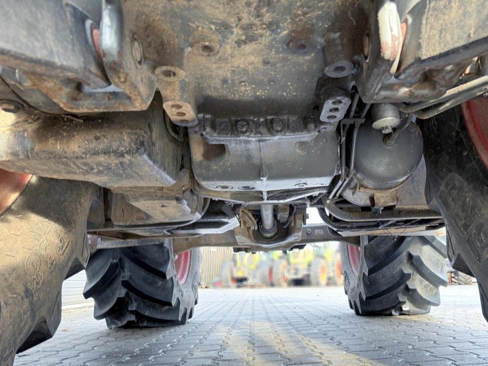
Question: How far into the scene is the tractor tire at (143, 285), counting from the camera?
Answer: 2.26 m, roughly.

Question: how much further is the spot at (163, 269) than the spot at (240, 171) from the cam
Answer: 1.14 m behind.

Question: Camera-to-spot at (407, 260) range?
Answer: It's about 2.44 m away.

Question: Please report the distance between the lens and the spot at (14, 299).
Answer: 0.97 m.

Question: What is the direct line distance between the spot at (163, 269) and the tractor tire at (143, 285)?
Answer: I'd say 0.12 m.

